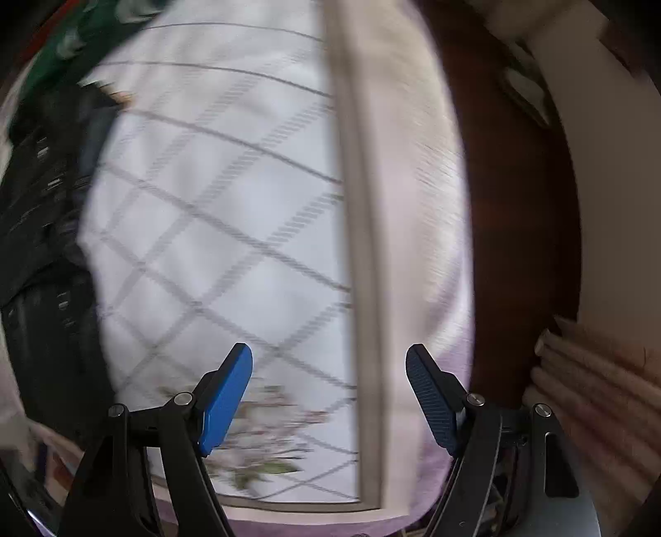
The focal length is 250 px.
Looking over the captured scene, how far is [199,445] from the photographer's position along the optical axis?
0.171ft

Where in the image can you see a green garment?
[103,37]

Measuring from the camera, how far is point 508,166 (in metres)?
0.517

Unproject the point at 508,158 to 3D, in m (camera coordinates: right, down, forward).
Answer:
(0.467, -0.315, 0.513)

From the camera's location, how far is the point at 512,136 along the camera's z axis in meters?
0.505

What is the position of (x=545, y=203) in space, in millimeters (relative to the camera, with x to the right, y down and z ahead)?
(616, -212, 534)

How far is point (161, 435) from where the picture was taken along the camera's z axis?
47mm

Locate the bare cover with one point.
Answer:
[231, 231]

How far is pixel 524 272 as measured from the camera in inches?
21.82

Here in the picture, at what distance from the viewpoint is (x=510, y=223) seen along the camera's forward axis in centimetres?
53.6

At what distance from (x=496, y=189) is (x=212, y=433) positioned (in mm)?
696

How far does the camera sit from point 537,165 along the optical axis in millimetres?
518

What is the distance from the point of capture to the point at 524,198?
1.738 ft

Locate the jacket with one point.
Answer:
[41,231]

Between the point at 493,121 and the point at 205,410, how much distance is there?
787mm
